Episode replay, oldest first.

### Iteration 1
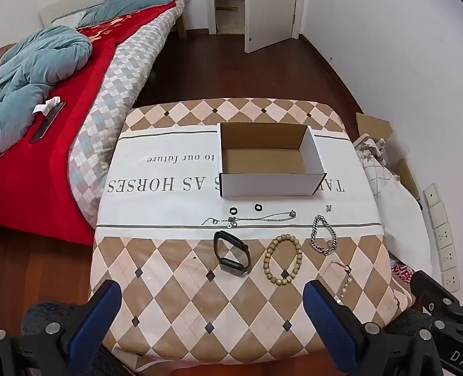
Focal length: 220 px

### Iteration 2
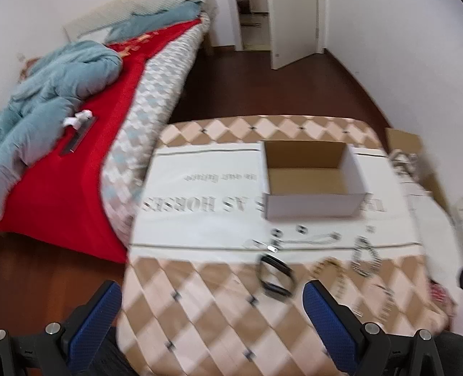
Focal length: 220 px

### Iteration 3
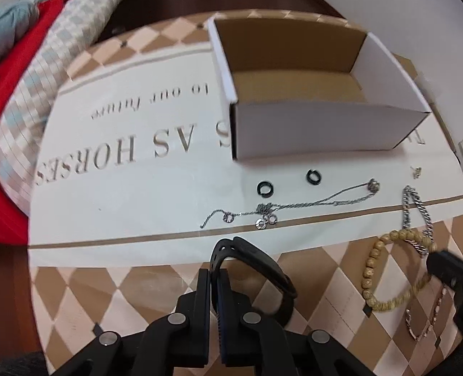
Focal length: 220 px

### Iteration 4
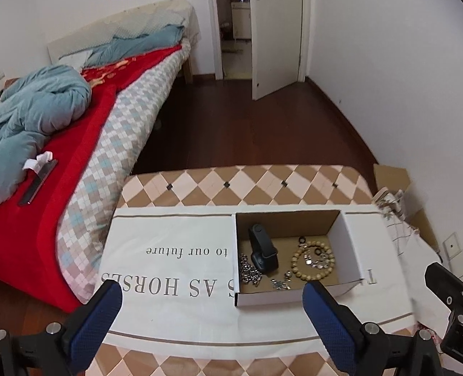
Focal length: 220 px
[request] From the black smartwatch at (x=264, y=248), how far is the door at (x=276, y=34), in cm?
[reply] approx. 183.7 cm
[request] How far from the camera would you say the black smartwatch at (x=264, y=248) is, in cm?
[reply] approx. 30.8 cm
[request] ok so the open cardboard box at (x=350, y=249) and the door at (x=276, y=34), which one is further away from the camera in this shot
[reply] the door
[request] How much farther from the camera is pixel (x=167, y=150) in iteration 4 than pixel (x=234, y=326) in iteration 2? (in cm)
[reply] 101.3 cm
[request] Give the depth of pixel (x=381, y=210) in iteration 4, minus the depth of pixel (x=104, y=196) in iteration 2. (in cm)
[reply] 27.4 cm
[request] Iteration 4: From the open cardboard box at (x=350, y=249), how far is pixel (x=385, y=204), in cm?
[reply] approx. 61.7 cm
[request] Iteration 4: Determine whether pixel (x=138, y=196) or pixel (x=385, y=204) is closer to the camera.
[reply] pixel (x=138, y=196)
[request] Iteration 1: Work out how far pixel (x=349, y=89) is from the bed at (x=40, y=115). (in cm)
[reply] approx. 170.7 cm
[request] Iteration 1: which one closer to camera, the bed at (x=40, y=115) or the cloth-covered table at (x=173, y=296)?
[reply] the cloth-covered table
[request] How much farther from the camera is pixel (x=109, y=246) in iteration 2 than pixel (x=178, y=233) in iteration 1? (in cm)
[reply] 16.1 cm
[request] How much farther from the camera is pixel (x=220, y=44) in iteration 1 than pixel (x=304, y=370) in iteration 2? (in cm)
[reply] 153.8 cm
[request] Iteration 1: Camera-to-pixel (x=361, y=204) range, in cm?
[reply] approx. 40.7 cm
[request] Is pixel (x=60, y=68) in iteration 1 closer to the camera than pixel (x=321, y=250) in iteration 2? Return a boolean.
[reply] false
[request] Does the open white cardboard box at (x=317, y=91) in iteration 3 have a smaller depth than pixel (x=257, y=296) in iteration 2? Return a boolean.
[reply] true
